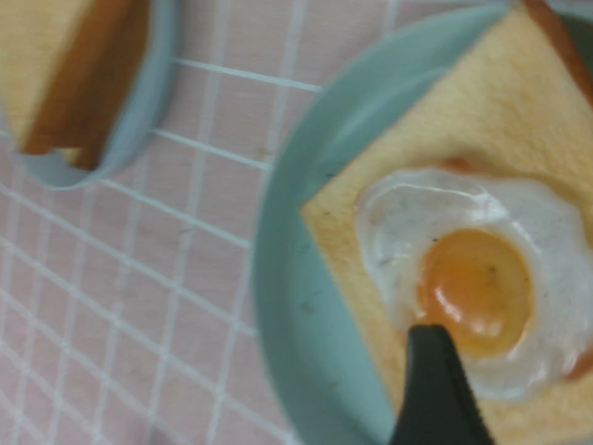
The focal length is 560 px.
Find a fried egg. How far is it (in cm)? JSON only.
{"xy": [483, 264], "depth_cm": 16.7}
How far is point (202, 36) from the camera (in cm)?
30.1
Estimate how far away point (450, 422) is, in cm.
8.5
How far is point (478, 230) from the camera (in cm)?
16.9
